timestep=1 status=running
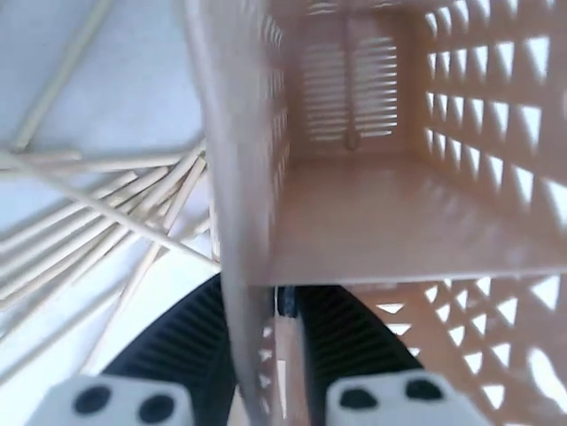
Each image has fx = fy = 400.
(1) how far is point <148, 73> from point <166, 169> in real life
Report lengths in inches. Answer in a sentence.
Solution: That's roughly 1.9 inches.
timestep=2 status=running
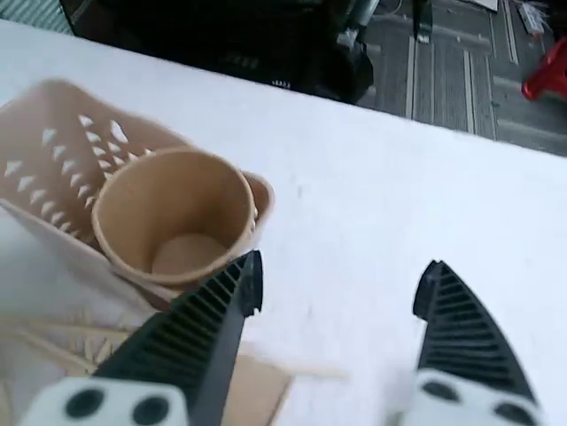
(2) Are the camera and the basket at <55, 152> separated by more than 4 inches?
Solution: yes
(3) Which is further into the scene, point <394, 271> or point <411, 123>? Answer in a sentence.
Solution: Point <411, 123> lies farther out.
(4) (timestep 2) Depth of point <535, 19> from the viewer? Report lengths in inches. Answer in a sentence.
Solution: I'd estimate 67.2 inches.
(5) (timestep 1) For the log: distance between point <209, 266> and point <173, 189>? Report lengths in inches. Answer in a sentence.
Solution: I'd say 2.0 inches.
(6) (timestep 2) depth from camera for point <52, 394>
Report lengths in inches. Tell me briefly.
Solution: Around 2.8 inches.
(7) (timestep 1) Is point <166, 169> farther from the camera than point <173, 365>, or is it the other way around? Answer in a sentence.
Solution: The farther one is point <166, 169>.
